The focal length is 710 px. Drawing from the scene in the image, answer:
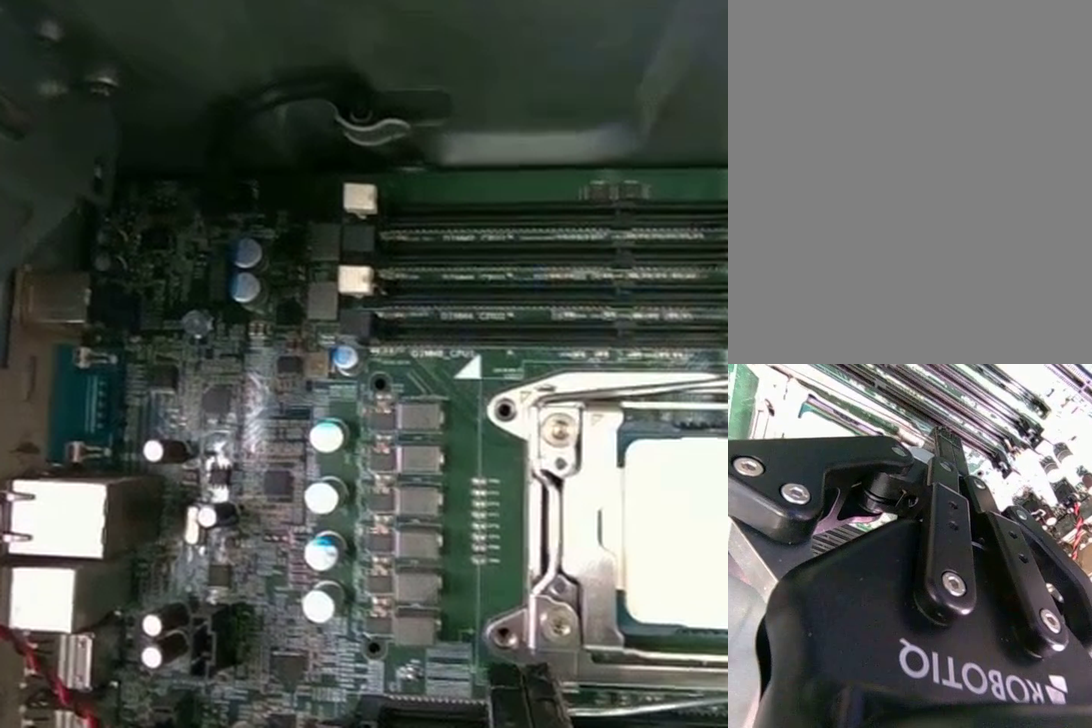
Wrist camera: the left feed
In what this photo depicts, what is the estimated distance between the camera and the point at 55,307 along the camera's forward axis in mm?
167

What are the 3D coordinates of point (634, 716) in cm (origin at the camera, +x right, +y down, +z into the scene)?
(6.3, 8.3, 16.0)

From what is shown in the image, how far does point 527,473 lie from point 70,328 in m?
0.115

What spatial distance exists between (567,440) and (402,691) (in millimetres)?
73

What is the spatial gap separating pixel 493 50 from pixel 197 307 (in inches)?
3.83

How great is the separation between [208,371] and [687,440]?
119 millimetres

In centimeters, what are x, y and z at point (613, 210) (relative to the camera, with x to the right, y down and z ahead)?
(6.3, -3.9, 17.2)

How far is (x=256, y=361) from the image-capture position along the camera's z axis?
7.12 inches

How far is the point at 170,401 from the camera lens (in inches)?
7.21

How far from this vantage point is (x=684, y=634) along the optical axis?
0.521ft

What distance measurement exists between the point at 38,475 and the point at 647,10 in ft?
0.525

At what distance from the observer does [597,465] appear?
163mm

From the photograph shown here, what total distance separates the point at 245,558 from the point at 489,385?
0.075 m

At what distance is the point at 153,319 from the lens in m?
0.187

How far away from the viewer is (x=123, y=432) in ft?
0.606

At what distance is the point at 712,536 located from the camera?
15.7 cm

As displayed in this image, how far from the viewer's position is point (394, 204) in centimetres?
17.9

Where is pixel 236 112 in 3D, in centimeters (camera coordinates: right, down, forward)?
(-2.8, -5.6, 15.8)
